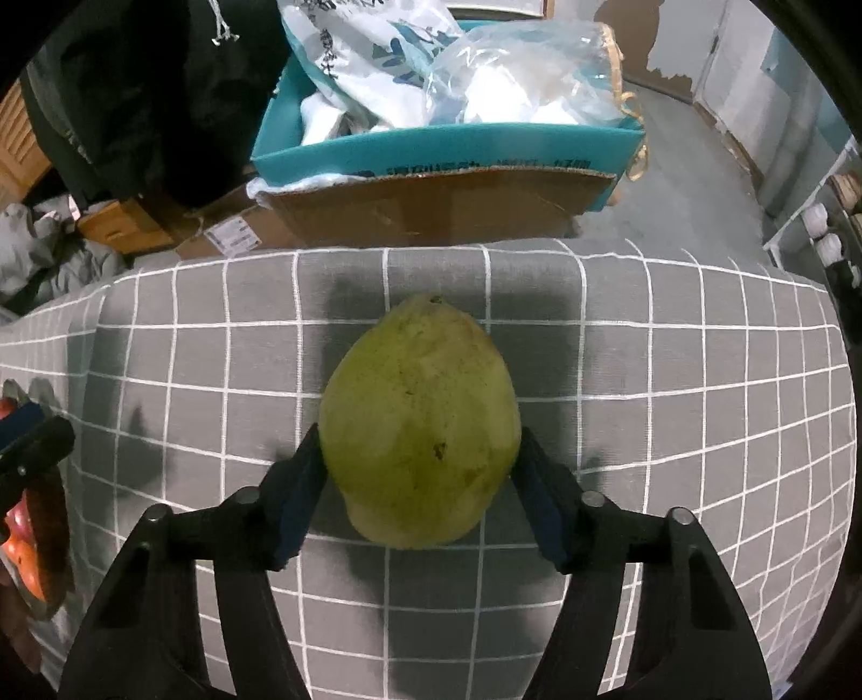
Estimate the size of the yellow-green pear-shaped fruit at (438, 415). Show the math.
True span: about 5.8 cm
Edge pixels: (327, 466), (511, 383)
Span in pixels = sqrt((511 - 327)^2 + (466 - 383)^2) = 202 px
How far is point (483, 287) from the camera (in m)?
0.13
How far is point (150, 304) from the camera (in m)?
0.15
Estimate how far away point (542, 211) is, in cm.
30.4
